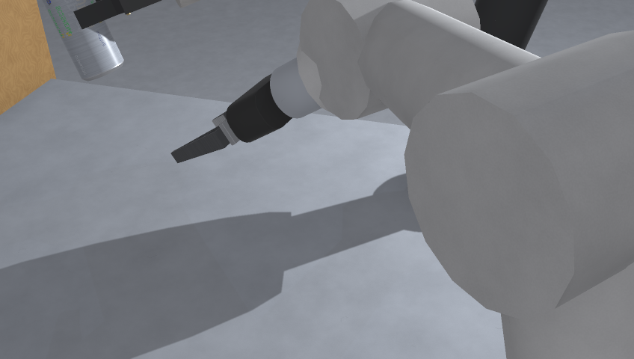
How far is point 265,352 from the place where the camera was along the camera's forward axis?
716mm

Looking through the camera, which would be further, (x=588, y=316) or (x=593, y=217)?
(x=588, y=316)

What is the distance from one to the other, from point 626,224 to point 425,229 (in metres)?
0.10

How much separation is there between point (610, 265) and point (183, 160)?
520 mm

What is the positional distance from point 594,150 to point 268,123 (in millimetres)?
414

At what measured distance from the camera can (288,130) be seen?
107.4 centimetres

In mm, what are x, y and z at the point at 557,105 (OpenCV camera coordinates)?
(94, -29, 288)

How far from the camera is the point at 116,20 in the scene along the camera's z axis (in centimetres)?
370.9

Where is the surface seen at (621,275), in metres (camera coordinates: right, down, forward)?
(0.131, 0.041, 0.316)

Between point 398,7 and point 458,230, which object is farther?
point 398,7

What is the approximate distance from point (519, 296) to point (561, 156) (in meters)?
0.07

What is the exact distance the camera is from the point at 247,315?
2.488ft

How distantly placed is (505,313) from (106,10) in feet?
2.06

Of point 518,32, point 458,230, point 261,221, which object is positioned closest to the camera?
point 458,230

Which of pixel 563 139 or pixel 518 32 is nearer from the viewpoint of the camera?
pixel 563 139

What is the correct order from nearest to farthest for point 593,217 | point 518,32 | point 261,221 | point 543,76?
point 593,217 → point 543,76 → point 518,32 → point 261,221

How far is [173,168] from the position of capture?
3.273 ft

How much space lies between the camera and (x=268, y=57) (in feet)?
10.77

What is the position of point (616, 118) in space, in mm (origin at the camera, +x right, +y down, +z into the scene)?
(119, -24, 291)

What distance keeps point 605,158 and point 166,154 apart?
813 mm

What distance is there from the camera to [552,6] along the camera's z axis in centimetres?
368.7

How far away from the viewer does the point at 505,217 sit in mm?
304

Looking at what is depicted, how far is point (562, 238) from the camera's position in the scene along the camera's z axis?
0.917ft
